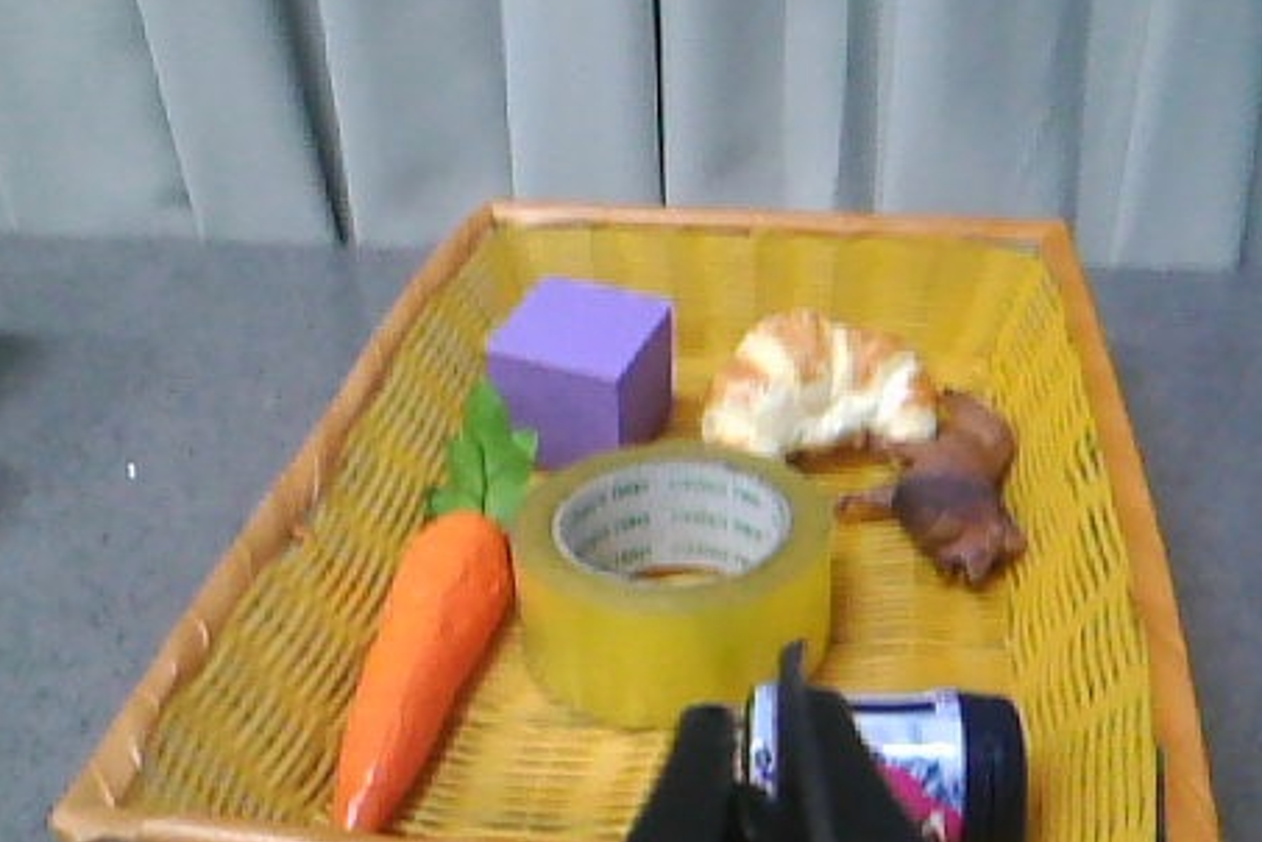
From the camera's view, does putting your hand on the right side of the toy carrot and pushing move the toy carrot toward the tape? no
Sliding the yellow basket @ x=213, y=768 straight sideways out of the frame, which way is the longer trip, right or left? right
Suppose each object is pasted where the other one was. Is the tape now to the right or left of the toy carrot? left
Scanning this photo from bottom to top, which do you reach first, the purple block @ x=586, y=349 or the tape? the tape
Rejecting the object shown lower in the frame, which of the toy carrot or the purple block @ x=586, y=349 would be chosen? the purple block
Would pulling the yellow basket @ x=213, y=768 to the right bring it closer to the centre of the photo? yes
